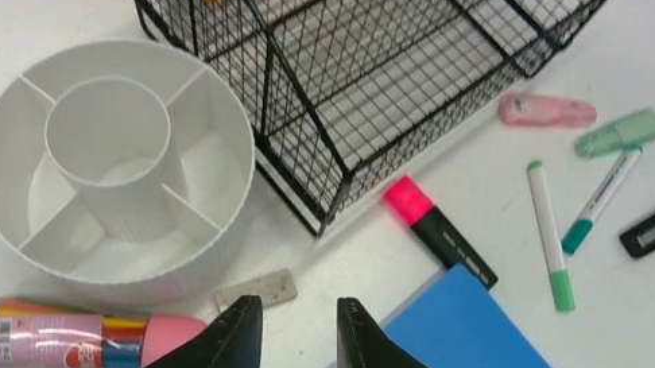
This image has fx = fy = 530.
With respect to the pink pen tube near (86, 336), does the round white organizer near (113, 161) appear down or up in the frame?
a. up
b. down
a. up
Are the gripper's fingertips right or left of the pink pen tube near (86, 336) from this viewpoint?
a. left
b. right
b. right
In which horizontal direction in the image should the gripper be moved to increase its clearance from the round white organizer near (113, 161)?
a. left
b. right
b. right
